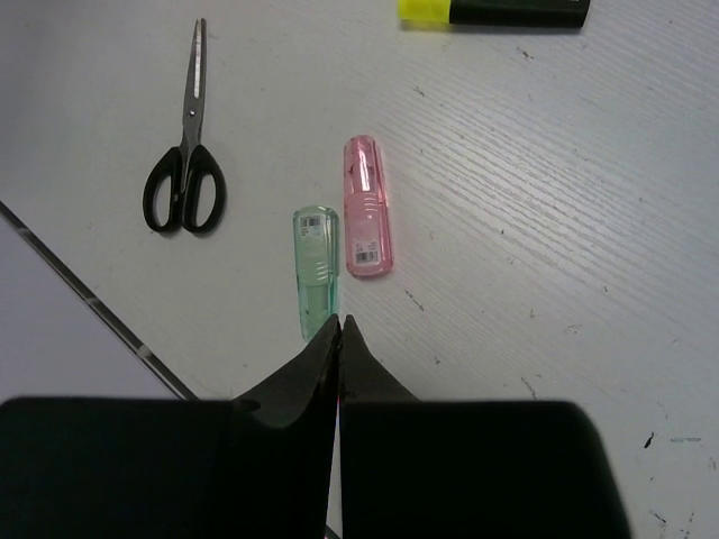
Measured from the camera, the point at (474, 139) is 25 centimeters away.
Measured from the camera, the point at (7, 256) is 36 centimeters away.
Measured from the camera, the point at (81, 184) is 34 centimeters away.
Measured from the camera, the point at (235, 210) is 30 centimeters away.
